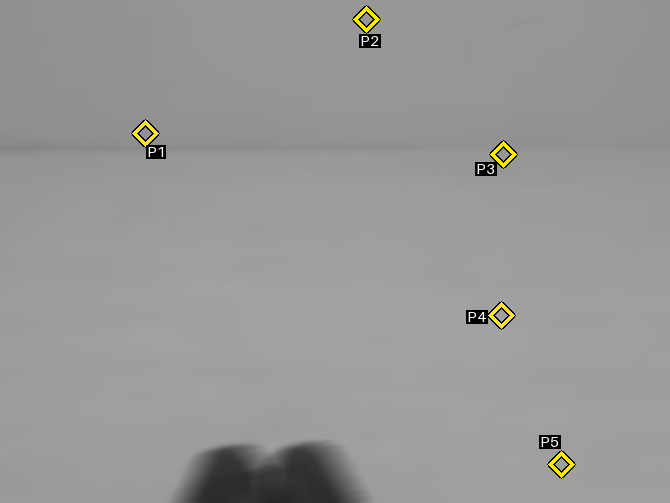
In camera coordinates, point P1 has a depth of 70.5cm.
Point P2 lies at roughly 66.3cm from the camera.
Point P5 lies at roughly 44.9cm from the camera.
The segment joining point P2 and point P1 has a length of 15.5cm.
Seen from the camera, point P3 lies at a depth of 70.2cm.
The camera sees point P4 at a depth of 54.1cm.
